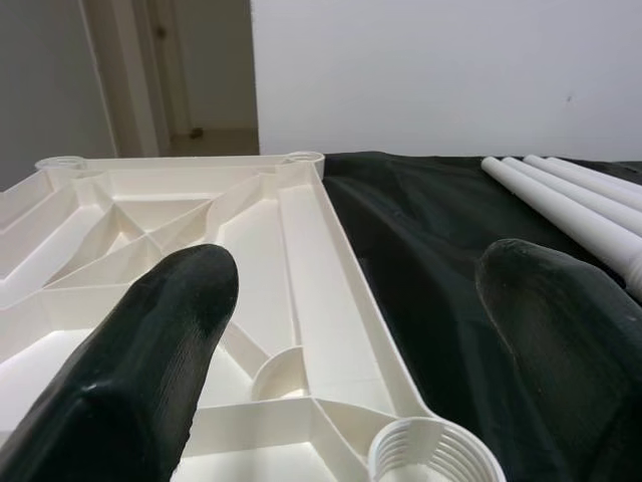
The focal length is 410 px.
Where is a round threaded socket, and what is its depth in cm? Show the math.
Location: (431, 453)
Opposite edges: (369, 449), (488, 449)
Span in pixels = 488 - 369 = 119 px
Real span: about 5.3 cm
Distance from the camera = focal length * real span / span in pixels = 410 * 5.3 / 119 = 18.3 cm
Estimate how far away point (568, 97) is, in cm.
70.5
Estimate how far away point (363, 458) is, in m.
0.173
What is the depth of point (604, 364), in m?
0.061
